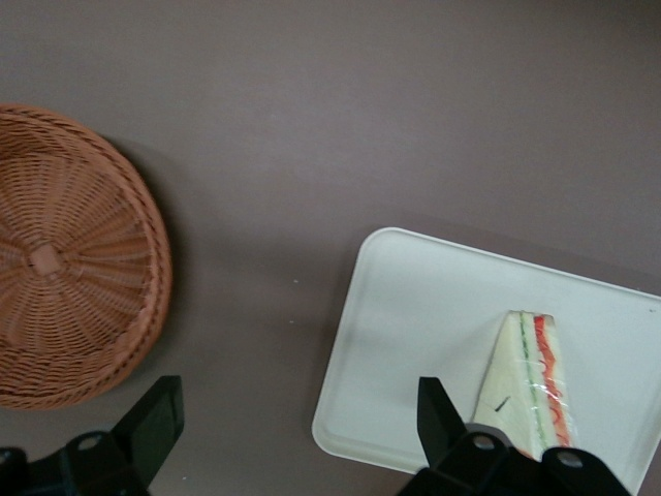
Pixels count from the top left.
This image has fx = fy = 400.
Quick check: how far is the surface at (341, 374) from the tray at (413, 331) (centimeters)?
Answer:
9.3 cm.
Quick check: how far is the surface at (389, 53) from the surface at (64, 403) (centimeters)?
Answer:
47.2 cm.
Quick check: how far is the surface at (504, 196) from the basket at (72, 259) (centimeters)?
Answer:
45.5 cm.
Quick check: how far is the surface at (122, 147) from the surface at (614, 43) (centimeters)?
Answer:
50.0 cm.
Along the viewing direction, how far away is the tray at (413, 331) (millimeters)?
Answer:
433 mm.
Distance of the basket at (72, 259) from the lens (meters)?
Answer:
0.417 m.
